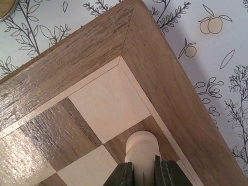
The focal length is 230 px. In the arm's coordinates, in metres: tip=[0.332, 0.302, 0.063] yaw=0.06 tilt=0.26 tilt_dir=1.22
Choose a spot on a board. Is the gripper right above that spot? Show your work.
Board: pixel (48, 68)
Where the gripper would land: (148, 174)
Offset right in the picture ~ -0.045 m
Offset up in the picture ~ 0.042 m
Picture right, in the arm's axes = (cos(yaw), sin(yaw)) = (cos(0.06), sin(0.06)) = (0.998, 0.060)
Picture up, in the arm's axes = (-sin(yaw), cos(yaw)) = (-0.060, 0.998)
Move = offset right * picture right + offset up * picture up = -0.045 * (0.998, 0.060) + 0.042 * (-0.060, 0.998) = (-0.047, 0.039) m
Target = tip + move = (0.332, 0.302) + (-0.047, 0.039) = (0.285, 0.341) m
Distance to move = sqrt((-0.047)**2 + 0.039**2) = 0.061 m
Lined up (within 0.02 m)? 0.061 >= 0.02, so no
